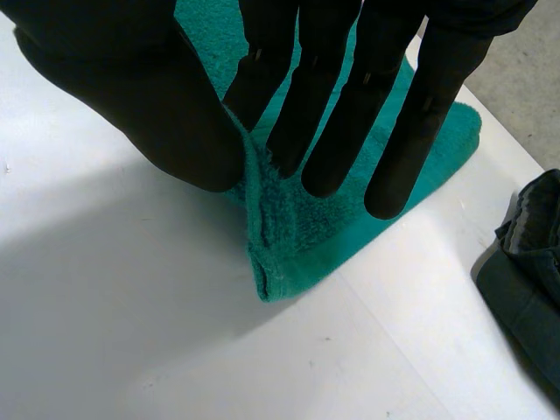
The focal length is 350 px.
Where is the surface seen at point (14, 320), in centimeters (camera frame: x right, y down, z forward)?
(-8.0, 3.5, 10.4)

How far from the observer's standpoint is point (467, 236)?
0.267 m

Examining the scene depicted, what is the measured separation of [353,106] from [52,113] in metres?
0.119

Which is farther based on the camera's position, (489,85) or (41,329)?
(489,85)

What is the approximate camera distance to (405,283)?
197 millimetres

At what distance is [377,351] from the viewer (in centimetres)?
16.2

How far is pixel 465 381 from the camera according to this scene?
18.2 centimetres

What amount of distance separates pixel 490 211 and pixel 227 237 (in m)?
0.277

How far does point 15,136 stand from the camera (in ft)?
0.418

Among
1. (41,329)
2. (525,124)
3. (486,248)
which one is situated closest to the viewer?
(41,329)

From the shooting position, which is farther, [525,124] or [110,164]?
[525,124]

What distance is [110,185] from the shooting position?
5.34 inches

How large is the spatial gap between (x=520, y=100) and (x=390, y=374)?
56.3 centimetres

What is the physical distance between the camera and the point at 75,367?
104 millimetres

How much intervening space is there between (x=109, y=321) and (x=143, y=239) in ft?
0.104

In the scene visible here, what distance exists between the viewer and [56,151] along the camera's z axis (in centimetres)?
13.1

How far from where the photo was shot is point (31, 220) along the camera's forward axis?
0.118m

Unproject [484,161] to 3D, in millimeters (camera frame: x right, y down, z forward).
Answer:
(238, -52, 392)

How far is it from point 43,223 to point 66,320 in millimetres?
35

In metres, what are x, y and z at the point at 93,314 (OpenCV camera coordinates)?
(-0.061, 0.036, 0.113)

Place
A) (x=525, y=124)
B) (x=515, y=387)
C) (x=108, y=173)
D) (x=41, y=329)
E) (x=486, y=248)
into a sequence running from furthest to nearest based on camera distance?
(x=525, y=124), (x=486, y=248), (x=515, y=387), (x=108, y=173), (x=41, y=329)

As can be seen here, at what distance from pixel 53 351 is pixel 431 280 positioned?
195 mm

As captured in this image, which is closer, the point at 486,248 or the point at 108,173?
the point at 108,173
